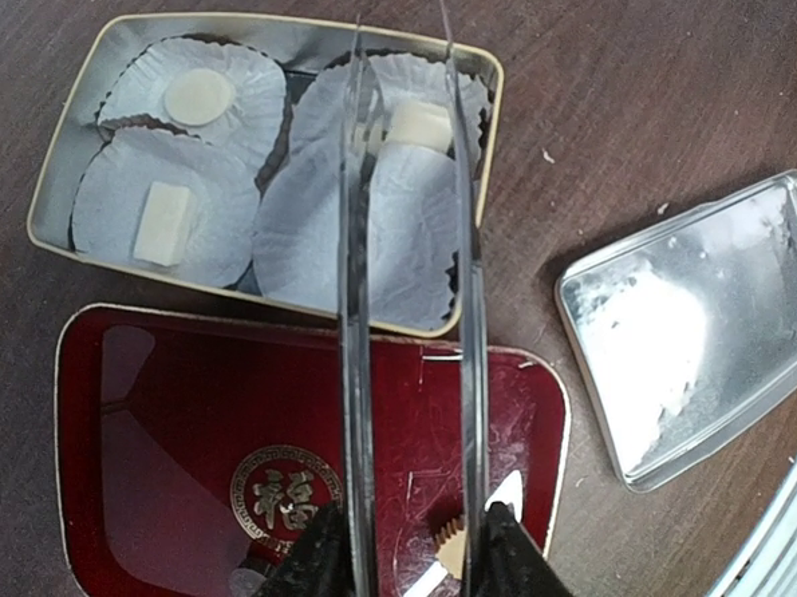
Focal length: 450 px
(1) Measuring the gap starting at the gripper and ending at the tin lid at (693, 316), which direction would the ruler point, from the camera's view, left or right?
(A) left (B) right
Solution: B
(2) If I push the tin lid from its left side, will it move away from the centre or toward the centre of the photo?
(A) toward the centre (B) away from the centre
Solution: B
(3) Turning the camera which way, right or left, would fail to move the red tray at (198, 423) toward the centre of the frame?
(A) right (B) left
Solution: A
